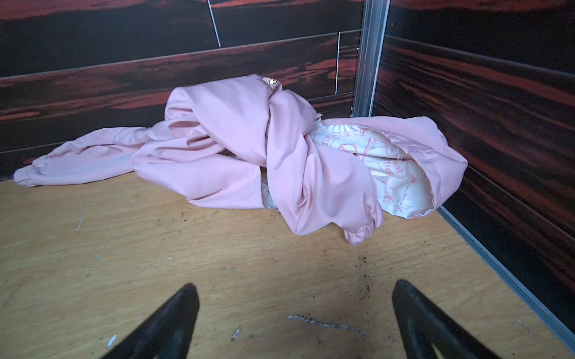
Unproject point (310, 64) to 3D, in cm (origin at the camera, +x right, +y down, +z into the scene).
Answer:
(3.4, -21.5, 40.5)

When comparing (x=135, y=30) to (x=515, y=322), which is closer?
(x=515, y=322)

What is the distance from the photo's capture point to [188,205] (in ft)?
0.961

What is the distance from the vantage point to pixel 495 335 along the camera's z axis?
0.159 m

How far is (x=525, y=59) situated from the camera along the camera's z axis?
0.185 m

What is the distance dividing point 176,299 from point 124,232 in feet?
0.842

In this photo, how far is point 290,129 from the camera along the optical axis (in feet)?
0.829

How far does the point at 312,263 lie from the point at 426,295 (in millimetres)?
107

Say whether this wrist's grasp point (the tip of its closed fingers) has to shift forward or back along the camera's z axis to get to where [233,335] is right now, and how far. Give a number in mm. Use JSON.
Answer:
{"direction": "forward", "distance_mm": 78}

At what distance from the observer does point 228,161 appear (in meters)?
0.274

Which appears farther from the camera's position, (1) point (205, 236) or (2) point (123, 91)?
(2) point (123, 91)

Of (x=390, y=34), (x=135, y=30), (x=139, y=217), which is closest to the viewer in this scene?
(x=139, y=217)

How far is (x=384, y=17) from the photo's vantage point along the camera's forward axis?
1.171 feet

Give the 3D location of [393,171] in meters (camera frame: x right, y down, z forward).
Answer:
(0.141, -0.009, 0.284)

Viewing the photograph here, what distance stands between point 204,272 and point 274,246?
0.079 m

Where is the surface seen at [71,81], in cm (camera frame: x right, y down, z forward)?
(-37.1, -15.2, 33.7)

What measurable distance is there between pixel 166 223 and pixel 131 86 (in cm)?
25.9

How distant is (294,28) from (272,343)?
1.407 feet

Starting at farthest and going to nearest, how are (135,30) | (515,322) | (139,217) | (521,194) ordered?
(135,30) > (139,217) > (521,194) > (515,322)

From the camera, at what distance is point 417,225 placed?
0.787ft

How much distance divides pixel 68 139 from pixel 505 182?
2.283 feet

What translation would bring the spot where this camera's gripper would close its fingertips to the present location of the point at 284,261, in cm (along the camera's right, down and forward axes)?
(-0.8, 3.4, 12.4)

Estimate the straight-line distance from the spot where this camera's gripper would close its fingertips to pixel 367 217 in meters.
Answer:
0.128

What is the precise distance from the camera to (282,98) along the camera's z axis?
0.304 metres

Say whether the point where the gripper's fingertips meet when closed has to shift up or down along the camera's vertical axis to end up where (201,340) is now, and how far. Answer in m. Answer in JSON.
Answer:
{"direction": "down", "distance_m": 0.080}

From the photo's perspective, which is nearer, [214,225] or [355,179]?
[355,179]

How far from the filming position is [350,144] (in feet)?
1.048
